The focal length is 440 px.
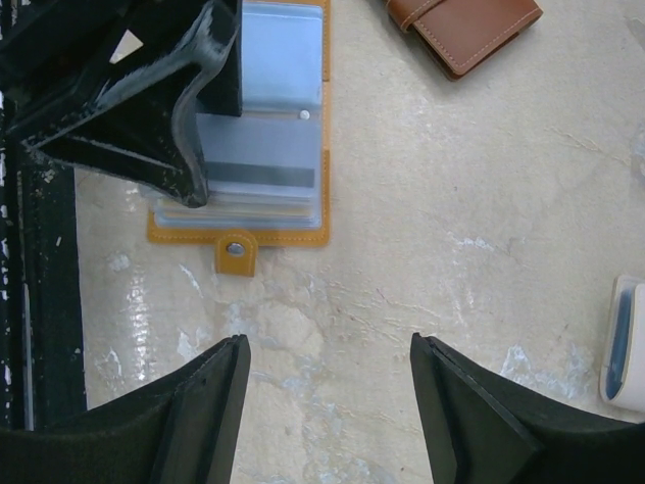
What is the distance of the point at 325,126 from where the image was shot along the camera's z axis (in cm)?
27.1

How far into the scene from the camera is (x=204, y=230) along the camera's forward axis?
254mm

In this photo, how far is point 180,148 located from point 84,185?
4.68 inches

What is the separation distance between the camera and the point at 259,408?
250mm

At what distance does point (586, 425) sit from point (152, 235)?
0.239 m

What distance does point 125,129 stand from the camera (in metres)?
0.176

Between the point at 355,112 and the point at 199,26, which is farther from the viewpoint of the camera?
the point at 355,112

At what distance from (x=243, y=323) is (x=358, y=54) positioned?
18.0 cm

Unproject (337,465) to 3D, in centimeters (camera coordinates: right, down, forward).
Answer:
(0.9, 12.6, 24.8)

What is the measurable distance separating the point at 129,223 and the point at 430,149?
0.185 metres

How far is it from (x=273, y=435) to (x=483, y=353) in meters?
0.132

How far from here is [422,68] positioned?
280 millimetres

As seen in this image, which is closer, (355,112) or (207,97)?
(207,97)

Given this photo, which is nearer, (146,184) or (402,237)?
(146,184)

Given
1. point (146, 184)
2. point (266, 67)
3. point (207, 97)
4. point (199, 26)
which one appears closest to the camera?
point (199, 26)

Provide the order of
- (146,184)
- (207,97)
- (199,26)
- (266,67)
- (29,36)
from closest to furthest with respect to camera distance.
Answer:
1. (199,26)
2. (29,36)
3. (146,184)
4. (207,97)
5. (266,67)

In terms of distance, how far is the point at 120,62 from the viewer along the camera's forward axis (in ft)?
0.477

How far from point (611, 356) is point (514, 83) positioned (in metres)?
0.182

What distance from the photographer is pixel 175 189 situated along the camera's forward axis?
0.213m

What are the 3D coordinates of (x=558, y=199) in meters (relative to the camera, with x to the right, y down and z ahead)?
(0.150, -0.027, 0.276)

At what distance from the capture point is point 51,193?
10.34 inches

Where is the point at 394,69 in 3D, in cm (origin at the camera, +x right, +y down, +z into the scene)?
(4.6, -10.9, 27.9)

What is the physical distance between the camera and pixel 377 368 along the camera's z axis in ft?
0.840
